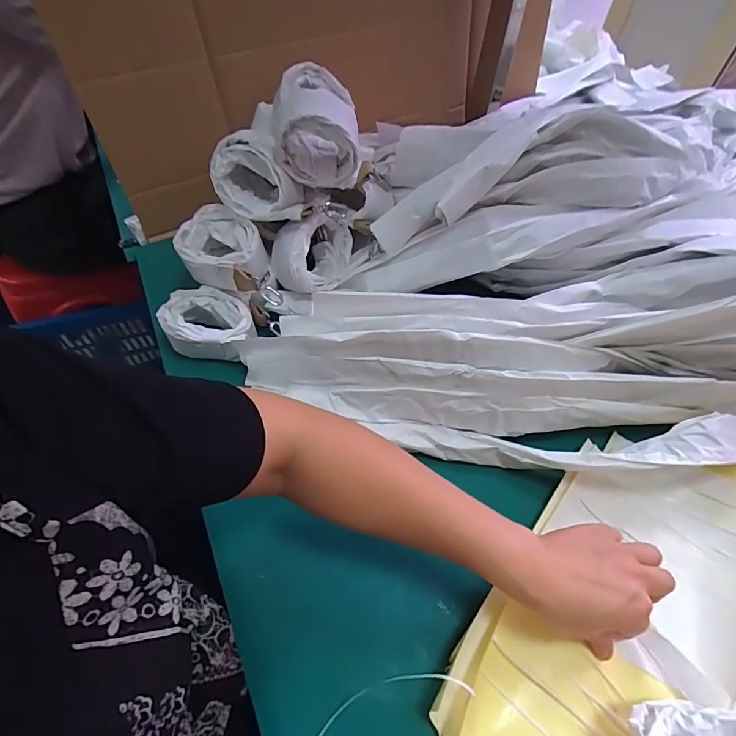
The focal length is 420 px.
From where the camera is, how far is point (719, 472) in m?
0.427

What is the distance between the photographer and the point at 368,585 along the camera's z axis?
0.385m

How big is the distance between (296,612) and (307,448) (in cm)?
18.2

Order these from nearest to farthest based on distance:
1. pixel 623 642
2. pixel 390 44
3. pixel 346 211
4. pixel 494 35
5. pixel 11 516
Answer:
pixel 11 516, pixel 623 642, pixel 346 211, pixel 494 35, pixel 390 44

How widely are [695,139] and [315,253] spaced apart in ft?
1.657

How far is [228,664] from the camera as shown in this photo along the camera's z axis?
43.5cm

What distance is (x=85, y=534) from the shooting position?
19.0cm

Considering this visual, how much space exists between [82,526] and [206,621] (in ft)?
1.065

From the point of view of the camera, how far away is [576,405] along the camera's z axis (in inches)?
16.71

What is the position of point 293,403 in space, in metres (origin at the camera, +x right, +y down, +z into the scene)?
(-0.057, 0.027, 0.322)

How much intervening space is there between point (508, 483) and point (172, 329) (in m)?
0.409

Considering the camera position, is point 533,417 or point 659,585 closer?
point 659,585

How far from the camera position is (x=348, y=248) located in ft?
1.854

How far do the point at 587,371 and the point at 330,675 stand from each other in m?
0.361

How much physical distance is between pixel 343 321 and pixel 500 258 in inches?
7.60

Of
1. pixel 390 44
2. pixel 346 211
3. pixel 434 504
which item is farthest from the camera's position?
pixel 390 44

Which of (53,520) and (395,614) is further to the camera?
(395,614)

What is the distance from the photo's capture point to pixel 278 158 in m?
0.490

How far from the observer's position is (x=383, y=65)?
79.7 centimetres

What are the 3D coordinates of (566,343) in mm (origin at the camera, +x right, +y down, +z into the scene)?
(199, -24, 424)

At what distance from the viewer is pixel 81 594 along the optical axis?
199 millimetres

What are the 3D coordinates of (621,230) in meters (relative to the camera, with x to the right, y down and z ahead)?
(0.308, -0.167, 0.512)
